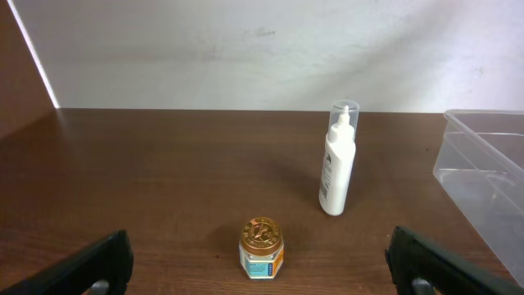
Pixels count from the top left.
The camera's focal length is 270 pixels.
From the gripper camera's point of view, where exactly is the small gold-lidded jar? Please answer with x, y, z in mm using the axes x right, y down, z forward.
=> (-3, 91, 248)
Estimate the white squeeze bottle's position minus the fingertip point, component-wise along the camera axes x right, y down, z forward, in mm.
=> (84, -24, 201)
